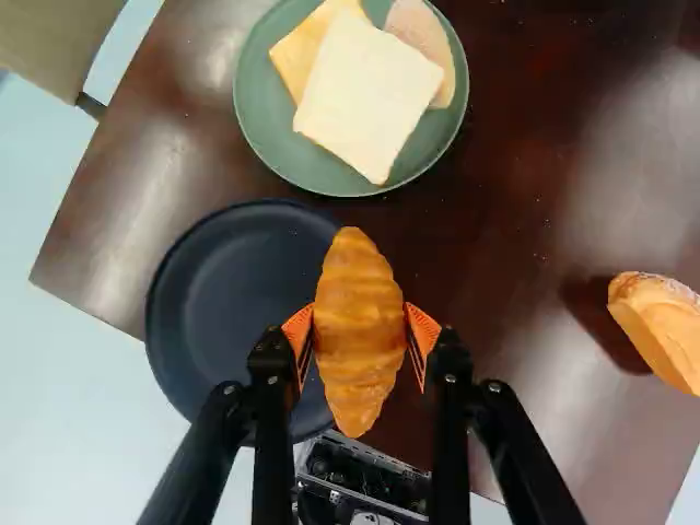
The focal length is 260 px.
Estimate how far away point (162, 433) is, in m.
1.004
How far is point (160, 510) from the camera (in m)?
0.076
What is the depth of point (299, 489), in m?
0.677
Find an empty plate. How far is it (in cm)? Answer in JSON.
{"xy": [219, 317], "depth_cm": 29.0}
